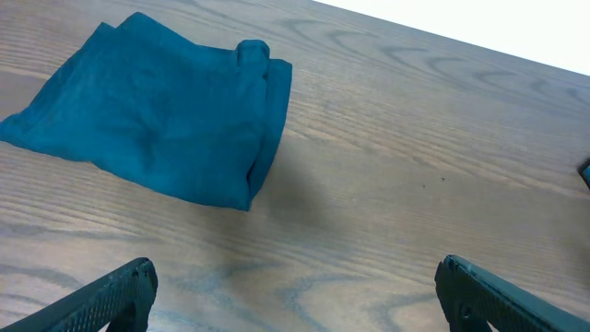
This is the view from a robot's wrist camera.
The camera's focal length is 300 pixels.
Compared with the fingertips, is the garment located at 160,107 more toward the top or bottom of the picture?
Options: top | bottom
top
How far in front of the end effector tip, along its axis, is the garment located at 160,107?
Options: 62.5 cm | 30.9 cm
30.9 cm
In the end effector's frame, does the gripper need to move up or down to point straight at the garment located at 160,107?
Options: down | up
down
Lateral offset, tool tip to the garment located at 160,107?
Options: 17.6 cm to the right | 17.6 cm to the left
17.6 cm to the left
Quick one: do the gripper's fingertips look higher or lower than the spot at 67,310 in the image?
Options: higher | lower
higher
